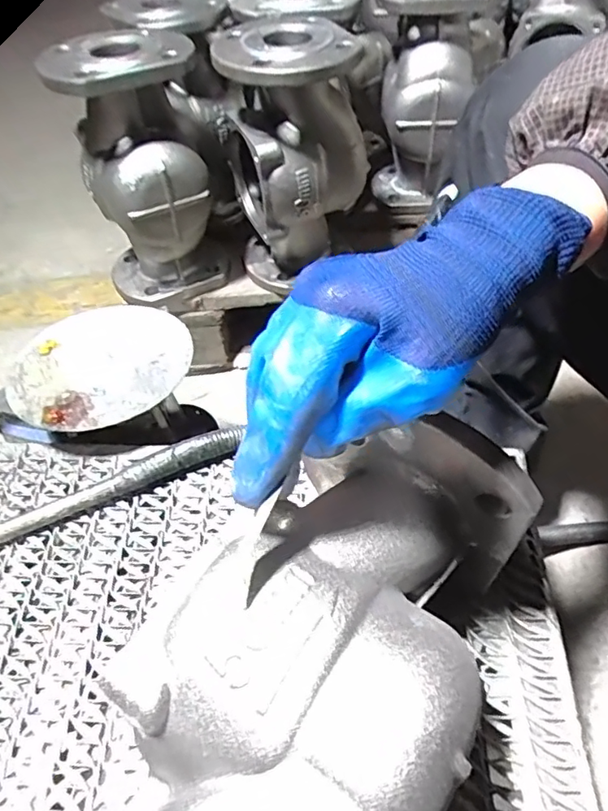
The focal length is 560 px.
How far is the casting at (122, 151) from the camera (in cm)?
67.6
